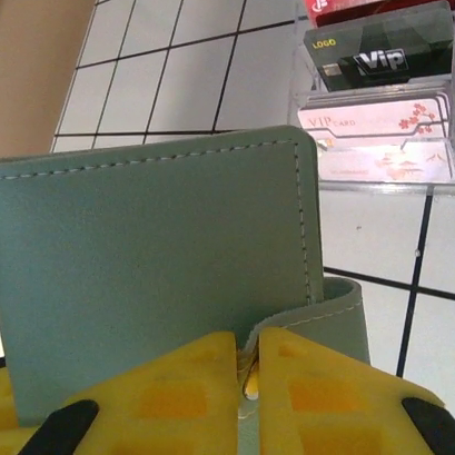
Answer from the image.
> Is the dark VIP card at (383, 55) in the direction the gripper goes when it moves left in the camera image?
no
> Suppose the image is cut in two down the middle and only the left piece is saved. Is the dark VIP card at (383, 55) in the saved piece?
no
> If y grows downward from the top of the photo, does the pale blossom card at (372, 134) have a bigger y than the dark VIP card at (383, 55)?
yes
